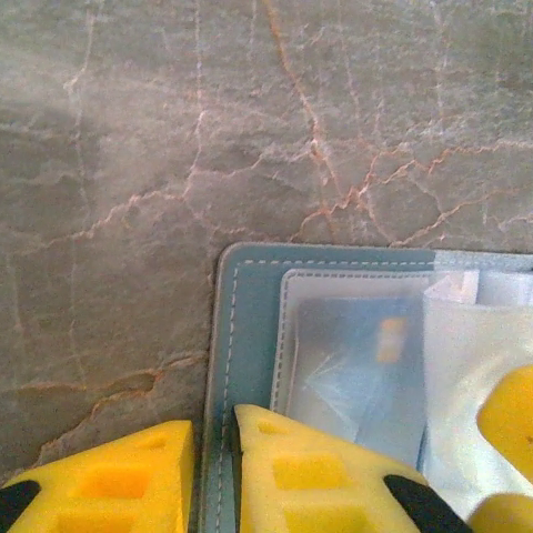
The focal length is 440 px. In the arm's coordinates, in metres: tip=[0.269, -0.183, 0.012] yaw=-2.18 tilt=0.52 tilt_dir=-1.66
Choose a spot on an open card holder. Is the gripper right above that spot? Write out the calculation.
Open card holder: pixel (239, 366)
Spot straight below the gripper: (209, 426)
Gap right in the picture ≈ 0.007 m
Gap up in the picture ≈ 0.012 m
Picture right, in the arm's axes = (cos(yaw), sin(yaw)) = (cos(-2.18), sin(-2.18)) = (-0.572, -0.820)
Picture up, in the arm's axes = (-sin(yaw), cos(yaw)) = (0.820, -0.572)
Move = gap right × picture right + gap up × picture up = 0.007 × (-0.572, -0.820) + 0.012 × (0.820, -0.572) = (0.006, -0.013) m
New position = tip + move = (0.269, -0.183) + (0.006, -0.013) = (0.275, -0.196) m
Length of the move = √(0.006² + (-0.013)²) = 0.014 m
Lined up (within 0.02 m)? 0.014 < 0.02, so yes
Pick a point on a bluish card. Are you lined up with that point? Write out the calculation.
Bluish card: pixel (361, 345)
Spot straight below the gripper: (209, 426)
Gap right in the picture ≈ 0.039 m
Gap up in the picture ≈ 0.012 m
Picture right, in the arm's axes = (cos(yaw), sin(yaw)) = (cos(-2.18), sin(-2.18)) = (-0.572, -0.820)
Picture up, in the arm's axes = (-sin(yaw), cos(yaw)) = (0.820, -0.572)
Move = gap right × picture right + gap up × picture up = 0.039 × (-0.572, -0.820) + 0.012 × (0.820, -0.572) = (-0.012, -0.039) m
New position = tip + move = (0.269, -0.183) + (-0.012, -0.039) = (0.257, -0.222) m
Length of the move = √((-0.012)² + (-0.039)²) = 0.041 m
Lined up (within 0.02 m)? 0.041 ≥ 0.02, so no
